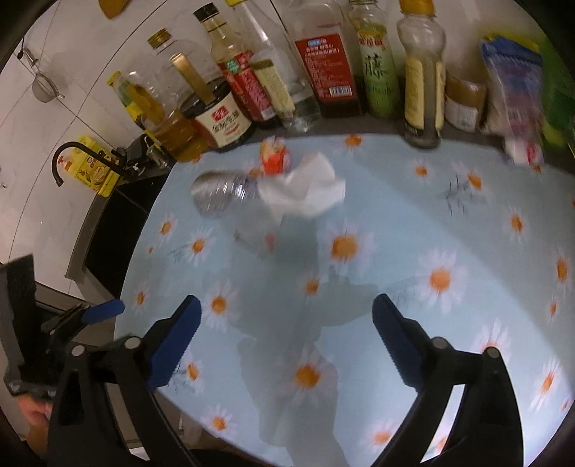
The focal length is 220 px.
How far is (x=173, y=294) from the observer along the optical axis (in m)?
0.286

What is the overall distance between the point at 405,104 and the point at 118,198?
0.856 metres

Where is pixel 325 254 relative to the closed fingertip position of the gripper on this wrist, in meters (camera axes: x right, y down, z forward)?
(0.041, -0.019, 0.097)

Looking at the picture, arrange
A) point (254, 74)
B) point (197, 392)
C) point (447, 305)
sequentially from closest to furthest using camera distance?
point (447, 305)
point (197, 392)
point (254, 74)

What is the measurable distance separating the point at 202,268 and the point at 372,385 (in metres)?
0.248

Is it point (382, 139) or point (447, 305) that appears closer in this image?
point (447, 305)

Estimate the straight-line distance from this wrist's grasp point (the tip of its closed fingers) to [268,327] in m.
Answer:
0.105

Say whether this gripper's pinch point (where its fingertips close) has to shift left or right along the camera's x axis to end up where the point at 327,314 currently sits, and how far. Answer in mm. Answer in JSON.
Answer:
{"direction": "right", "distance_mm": 40}

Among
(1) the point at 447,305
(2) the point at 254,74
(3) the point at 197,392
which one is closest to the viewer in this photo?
(1) the point at 447,305

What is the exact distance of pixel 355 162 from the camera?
0.257 meters

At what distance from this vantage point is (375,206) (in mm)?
225

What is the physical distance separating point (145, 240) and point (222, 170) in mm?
205

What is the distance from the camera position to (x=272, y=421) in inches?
6.69

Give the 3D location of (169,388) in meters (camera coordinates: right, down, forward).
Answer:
(-0.163, 0.212, 0.226)

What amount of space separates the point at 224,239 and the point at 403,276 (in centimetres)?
22.0

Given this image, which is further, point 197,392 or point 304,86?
point 304,86

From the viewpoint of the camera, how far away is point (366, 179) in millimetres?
242

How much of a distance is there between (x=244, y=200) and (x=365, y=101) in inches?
9.14

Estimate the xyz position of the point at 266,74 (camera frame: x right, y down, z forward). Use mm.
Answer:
(-23, -207, 223)

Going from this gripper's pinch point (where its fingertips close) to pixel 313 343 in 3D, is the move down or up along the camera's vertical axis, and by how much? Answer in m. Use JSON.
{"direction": "down", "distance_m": 0.064}

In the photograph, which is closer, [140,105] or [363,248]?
[363,248]

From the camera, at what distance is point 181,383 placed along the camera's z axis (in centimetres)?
22.3

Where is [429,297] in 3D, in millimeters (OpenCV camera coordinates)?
(134, 55, 167)

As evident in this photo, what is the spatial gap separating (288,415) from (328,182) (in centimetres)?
24.5

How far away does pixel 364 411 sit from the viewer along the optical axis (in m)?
0.146

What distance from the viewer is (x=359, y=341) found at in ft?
0.585

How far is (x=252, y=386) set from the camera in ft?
0.637
